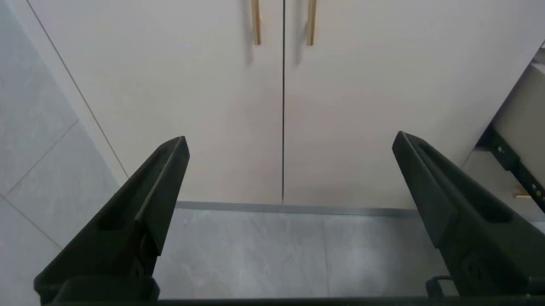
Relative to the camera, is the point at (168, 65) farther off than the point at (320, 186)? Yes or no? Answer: no
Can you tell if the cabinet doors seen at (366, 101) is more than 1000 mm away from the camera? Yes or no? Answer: no
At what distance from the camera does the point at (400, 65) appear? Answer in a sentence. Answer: In this image, the depth of the point at (400, 65) is roughly 492 mm.
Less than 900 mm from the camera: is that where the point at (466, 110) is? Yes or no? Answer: yes
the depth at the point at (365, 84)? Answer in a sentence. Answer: Looking through the camera, the point at (365, 84) is about 523 mm away.
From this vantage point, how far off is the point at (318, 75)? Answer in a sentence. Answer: Measured from the camera, the point at (318, 75) is 516 mm away.
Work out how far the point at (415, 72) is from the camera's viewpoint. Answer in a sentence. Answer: From the viewpoint of this photo, the point at (415, 72) is 499 mm away.
